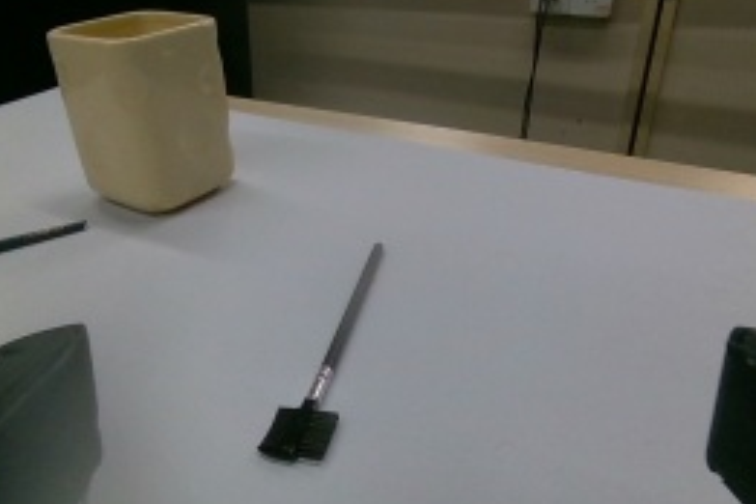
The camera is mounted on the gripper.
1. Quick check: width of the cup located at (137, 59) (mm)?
96 mm.
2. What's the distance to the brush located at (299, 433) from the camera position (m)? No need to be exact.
0.24 m.
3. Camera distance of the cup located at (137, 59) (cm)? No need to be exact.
35 cm.
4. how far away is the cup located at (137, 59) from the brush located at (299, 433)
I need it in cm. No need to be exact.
24 cm.
